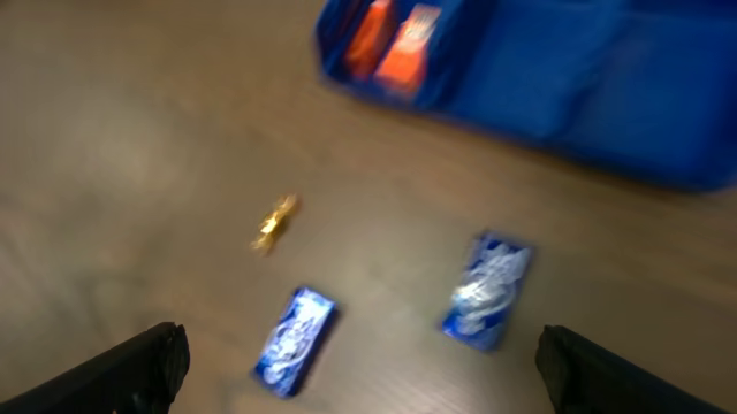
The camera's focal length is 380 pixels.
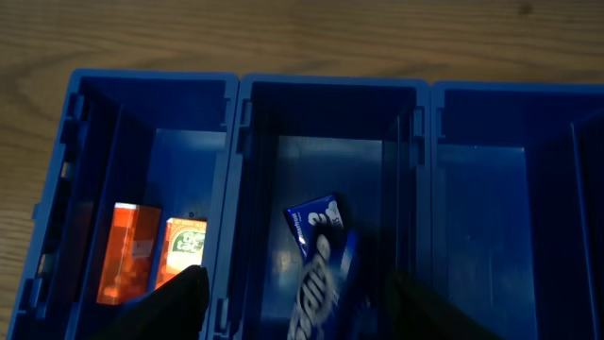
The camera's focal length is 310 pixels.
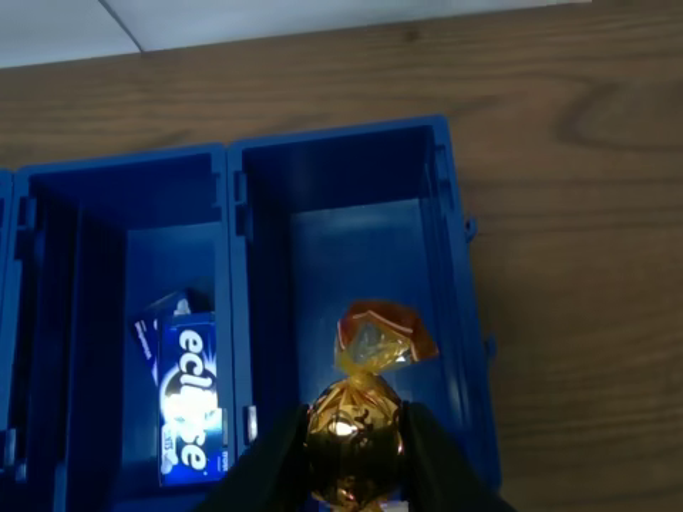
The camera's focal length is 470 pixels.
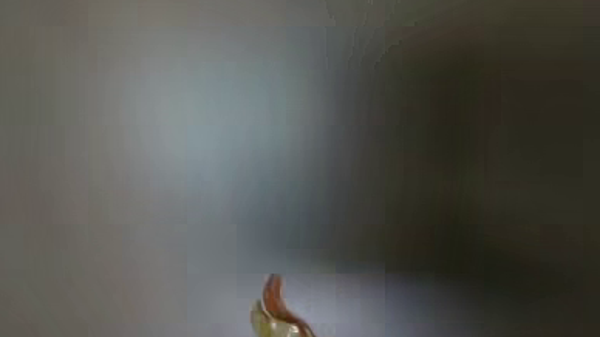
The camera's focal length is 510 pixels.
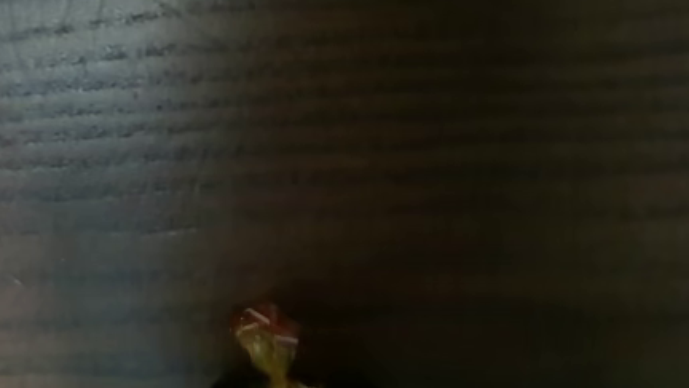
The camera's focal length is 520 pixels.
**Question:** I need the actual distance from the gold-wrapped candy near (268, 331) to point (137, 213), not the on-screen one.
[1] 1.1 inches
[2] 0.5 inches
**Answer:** 1

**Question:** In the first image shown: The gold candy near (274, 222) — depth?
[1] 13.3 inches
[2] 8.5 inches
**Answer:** 1

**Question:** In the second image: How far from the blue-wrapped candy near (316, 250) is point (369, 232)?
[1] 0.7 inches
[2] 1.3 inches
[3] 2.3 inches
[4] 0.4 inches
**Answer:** 3

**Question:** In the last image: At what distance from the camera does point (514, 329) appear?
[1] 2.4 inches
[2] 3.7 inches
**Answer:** 2

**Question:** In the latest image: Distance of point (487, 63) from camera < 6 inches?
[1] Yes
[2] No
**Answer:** 1

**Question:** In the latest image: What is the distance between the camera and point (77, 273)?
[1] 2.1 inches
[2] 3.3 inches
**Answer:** 2

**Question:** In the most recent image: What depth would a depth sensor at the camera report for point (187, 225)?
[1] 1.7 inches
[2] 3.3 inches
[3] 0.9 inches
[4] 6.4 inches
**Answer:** 2

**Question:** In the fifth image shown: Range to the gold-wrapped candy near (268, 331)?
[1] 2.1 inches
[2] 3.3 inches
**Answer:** 2

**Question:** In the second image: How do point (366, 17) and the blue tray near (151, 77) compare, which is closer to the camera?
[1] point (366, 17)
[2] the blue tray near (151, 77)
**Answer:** 2

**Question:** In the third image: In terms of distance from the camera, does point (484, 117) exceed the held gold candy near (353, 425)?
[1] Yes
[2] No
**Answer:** 1

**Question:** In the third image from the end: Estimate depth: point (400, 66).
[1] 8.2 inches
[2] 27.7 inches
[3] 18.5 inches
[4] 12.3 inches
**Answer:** 4

